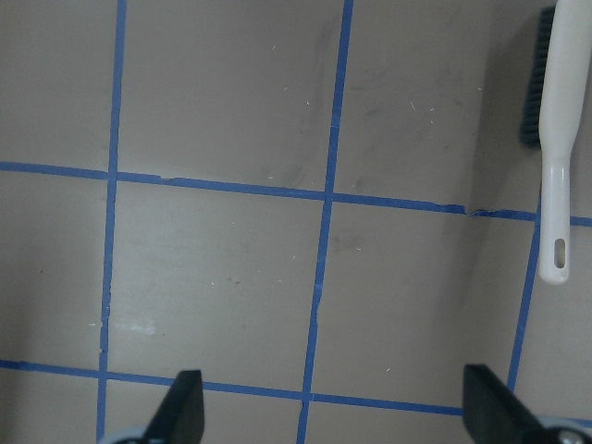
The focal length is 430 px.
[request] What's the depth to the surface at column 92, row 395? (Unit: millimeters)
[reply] 519 mm
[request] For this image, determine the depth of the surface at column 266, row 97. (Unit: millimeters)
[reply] 470 mm
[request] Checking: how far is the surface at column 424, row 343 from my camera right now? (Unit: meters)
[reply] 0.500 m
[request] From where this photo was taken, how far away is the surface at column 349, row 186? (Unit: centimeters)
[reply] 48.0 cm
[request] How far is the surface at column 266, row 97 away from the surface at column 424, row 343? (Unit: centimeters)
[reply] 33.3 cm
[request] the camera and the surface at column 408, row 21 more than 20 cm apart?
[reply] yep
